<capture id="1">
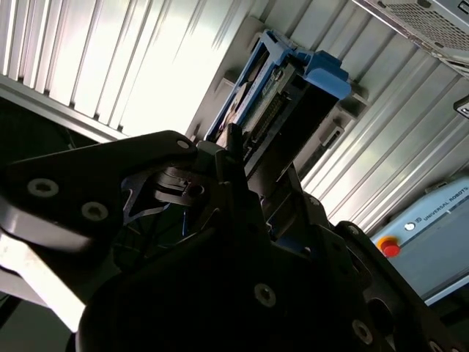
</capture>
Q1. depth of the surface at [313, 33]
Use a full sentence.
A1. As far as I can tell, the surface at [313, 33] is 38.6 cm from the camera.

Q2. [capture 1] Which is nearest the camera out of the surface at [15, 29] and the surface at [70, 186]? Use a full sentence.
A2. Out of the surface at [15, 29] and the surface at [70, 186], closest to the camera is the surface at [70, 186].

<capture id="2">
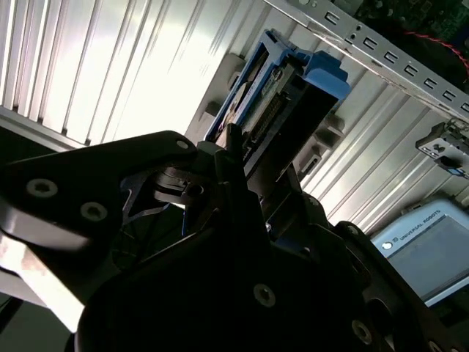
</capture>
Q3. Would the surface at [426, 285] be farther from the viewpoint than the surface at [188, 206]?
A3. Yes.

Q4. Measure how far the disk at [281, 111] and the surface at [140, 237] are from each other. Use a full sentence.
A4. The disk at [281, 111] and the surface at [140, 237] are 162.7 cm apart.

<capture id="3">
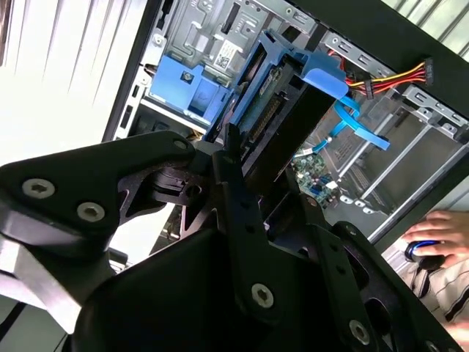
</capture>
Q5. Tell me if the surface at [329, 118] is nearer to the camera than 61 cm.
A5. Yes.

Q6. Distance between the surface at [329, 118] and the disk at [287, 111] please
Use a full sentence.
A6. A straight line from the surface at [329, 118] to the disk at [287, 111] would be 34.3 cm long.

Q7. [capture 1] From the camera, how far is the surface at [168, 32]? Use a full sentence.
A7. The distance from the camera to the surface at [168, 32] is 39.3 cm.

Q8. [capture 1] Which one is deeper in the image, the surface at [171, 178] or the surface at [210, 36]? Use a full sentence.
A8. When the surface at [210, 36] and the surface at [171, 178] are compared by camera distance, the farther is the surface at [210, 36].

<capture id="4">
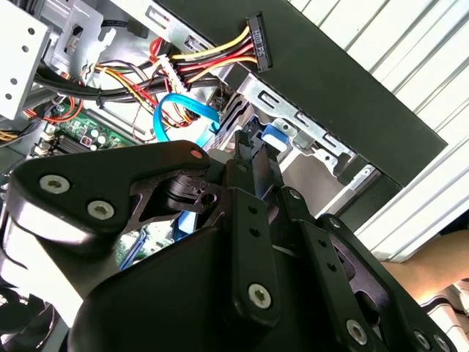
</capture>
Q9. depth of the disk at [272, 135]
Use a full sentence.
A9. In camera coordinates, the disk at [272, 135] has a depth of 17.5 cm.

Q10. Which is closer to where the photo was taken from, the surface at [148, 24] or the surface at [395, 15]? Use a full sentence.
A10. Of the surface at [148, 24] and the surface at [395, 15], the lower depth value goes to the surface at [148, 24].

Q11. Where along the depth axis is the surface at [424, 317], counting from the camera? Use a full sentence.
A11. Looking through the camera, the surface at [424, 317] is about 9.1 cm away.

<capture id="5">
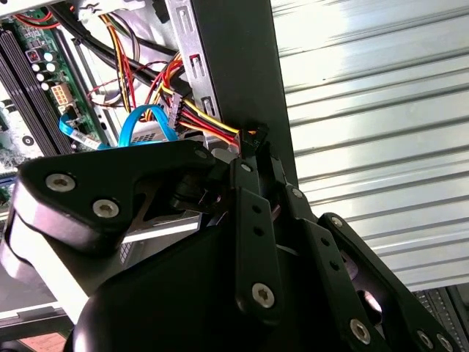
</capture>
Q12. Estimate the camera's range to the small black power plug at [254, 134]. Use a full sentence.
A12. In camera coordinates, the small black power plug at [254, 134] has a depth of 15.5 cm.

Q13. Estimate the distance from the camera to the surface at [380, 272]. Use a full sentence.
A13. Along the camera's viewing axis, the surface at [380, 272] is 9.8 cm out.

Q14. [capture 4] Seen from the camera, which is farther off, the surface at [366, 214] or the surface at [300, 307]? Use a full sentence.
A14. Between the surface at [366, 214] and the surface at [300, 307], the object deeper in the scene is the surface at [366, 214].

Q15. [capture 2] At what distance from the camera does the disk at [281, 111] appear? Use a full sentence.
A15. Seen from the camera, the disk at [281, 111] lies at a depth of 12.1 cm.

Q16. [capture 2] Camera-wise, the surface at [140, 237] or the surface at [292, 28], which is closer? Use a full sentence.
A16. Between the surface at [140, 237] and the surface at [292, 28], the one more in the foreground is the surface at [292, 28].

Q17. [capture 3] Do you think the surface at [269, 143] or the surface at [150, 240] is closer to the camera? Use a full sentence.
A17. Between the surface at [269, 143] and the surface at [150, 240], the one closer to the camera is the surface at [269, 143].

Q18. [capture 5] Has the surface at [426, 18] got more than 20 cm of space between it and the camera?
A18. Yes.

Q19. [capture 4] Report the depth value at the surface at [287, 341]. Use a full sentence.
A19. The distance between the lens and the surface at [287, 341] is 6.6 cm.

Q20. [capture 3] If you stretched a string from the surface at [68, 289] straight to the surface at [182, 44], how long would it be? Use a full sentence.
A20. Going straight from the surface at [68, 289] to the surface at [182, 44] covers 24.1 cm.

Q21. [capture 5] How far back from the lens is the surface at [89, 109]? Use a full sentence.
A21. The z-distance from the camera to the surface at [89, 109] is 31.4 cm.

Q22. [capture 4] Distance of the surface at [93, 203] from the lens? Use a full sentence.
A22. Relative to the camera, the surface at [93, 203] sits at a depth of 7.0 cm.

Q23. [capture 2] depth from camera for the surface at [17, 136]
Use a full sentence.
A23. As far as I can tell, the surface at [17, 136] is 138.5 cm from the camera.

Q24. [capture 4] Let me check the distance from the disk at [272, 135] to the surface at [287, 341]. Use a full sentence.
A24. The estimated distance from the surface at [287, 341] to the disk at [272, 135] is 12.6 cm.

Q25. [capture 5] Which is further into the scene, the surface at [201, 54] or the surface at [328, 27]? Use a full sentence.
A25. Of the pair the surface at [201, 54] and the surface at [328, 27], the one farther out is the surface at [328, 27].

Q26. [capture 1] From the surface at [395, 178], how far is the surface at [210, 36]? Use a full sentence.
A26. From the surface at [395, 178] to the surface at [210, 36] it is 37.6 cm.

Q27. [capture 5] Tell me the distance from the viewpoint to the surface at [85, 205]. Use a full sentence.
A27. The surface at [85, 205] is at a depth of 7.0 cm.

